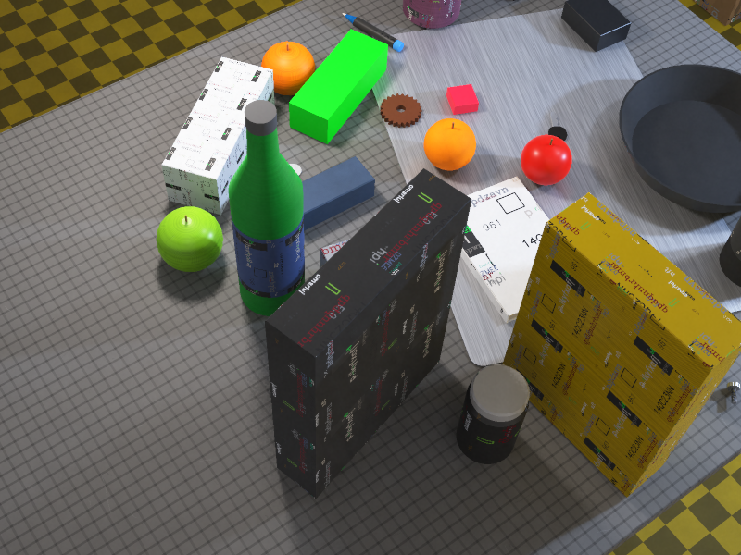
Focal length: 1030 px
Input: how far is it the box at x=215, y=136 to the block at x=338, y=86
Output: 0.18 m
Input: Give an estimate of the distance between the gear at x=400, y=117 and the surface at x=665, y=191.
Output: 0.35 m
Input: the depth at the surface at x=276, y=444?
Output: 1.02 m
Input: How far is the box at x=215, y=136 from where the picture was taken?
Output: 1.24 m
